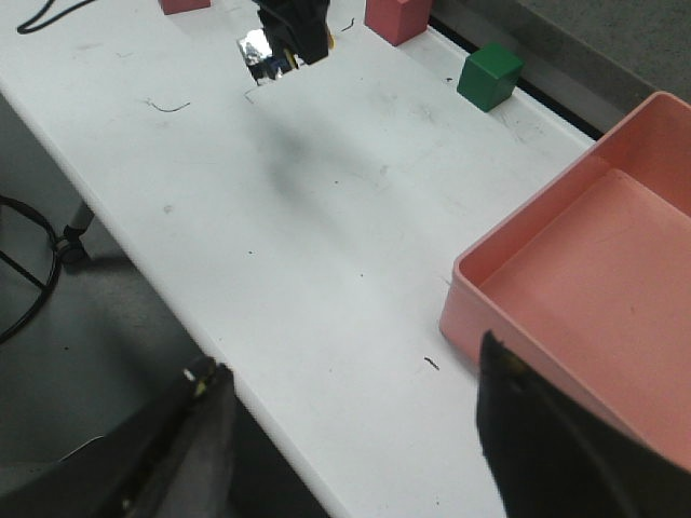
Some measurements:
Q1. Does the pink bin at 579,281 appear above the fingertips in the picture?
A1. yep

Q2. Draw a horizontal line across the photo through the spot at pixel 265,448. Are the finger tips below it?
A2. nope

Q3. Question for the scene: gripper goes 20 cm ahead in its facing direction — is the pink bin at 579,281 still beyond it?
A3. yep

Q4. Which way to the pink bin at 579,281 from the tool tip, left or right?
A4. right

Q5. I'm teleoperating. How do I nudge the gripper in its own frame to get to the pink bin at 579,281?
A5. right by 21.5 cm / down by 13.4 cm / forward by 35.9 cm

